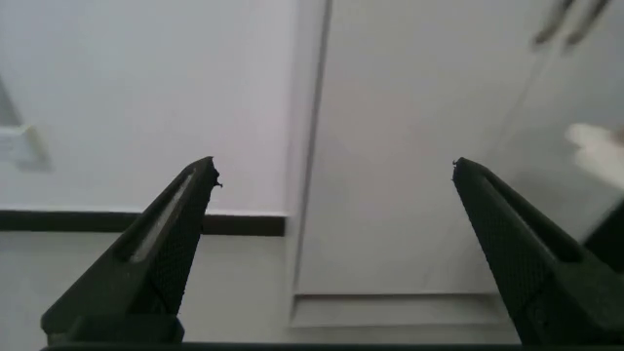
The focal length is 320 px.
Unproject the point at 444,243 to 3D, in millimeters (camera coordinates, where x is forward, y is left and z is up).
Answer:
(581, -253, -117)

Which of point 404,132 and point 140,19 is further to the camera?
point 140,19

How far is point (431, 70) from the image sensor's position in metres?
0.373

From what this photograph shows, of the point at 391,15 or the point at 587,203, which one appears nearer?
the point at 391,15

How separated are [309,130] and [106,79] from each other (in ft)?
1.594

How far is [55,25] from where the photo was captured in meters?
0.568

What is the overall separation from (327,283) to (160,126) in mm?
493

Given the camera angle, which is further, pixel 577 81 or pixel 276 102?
pixel 276 102

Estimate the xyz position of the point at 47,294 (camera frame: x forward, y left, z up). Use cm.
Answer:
(71.5, 59.3, -26.3)

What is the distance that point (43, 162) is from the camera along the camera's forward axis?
72.3 cm

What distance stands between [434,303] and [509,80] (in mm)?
585

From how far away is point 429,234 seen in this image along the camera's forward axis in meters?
0.561

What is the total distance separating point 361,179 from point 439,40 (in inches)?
8.09

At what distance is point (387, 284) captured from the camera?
0.649m

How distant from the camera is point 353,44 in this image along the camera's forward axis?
34.3 cm

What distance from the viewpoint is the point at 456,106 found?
406 mm

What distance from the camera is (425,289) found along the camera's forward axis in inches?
26.70

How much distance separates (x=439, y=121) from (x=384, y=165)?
3.67 inches

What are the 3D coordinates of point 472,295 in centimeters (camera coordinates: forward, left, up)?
(80.4, -42.6, -30.0)

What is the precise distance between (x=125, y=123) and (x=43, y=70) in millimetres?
165

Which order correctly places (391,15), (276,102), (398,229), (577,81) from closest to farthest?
(391,15) < (577,81) < (398,229) < (276,102)

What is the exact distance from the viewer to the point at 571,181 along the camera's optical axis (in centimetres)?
51.2

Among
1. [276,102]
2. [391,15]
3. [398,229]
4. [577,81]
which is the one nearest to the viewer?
[391,15]
